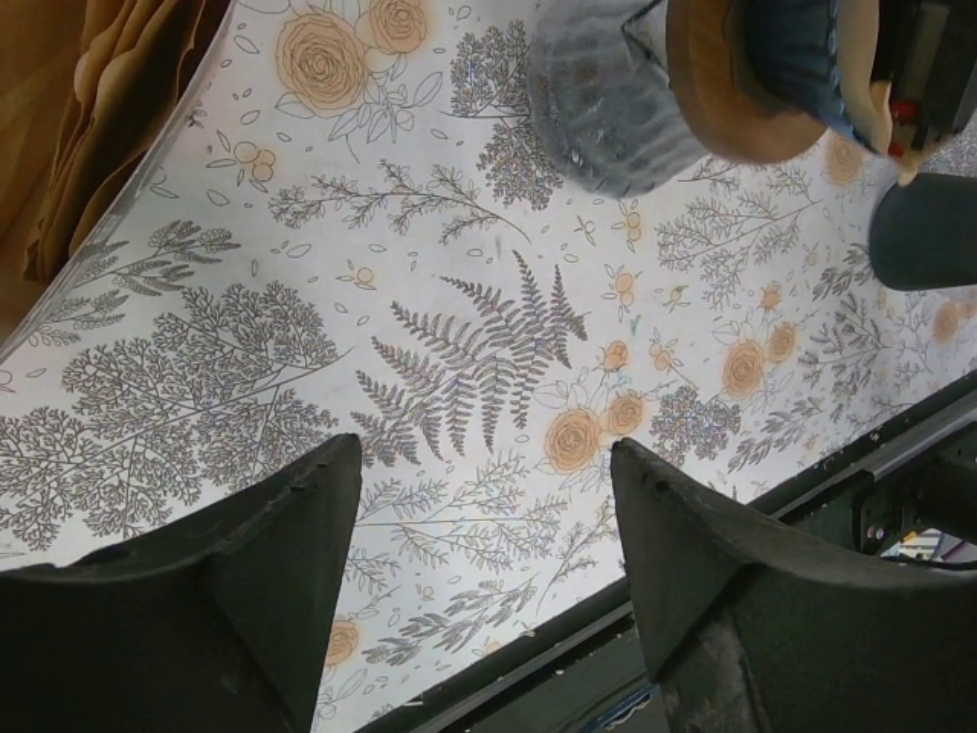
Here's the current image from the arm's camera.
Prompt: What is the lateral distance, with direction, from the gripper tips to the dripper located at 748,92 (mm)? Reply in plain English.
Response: To be in line with the dripper located at 748,92, the fingertips should slide 99 mm to the right.

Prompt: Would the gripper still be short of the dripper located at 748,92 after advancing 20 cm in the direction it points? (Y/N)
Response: N

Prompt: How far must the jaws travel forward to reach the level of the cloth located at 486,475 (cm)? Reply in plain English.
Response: The gripper's remaining advance to be level with the cloth located at 486,475 is 9.2 cm.

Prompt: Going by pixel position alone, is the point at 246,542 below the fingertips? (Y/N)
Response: Y.

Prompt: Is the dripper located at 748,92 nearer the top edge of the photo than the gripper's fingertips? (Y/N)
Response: Y.

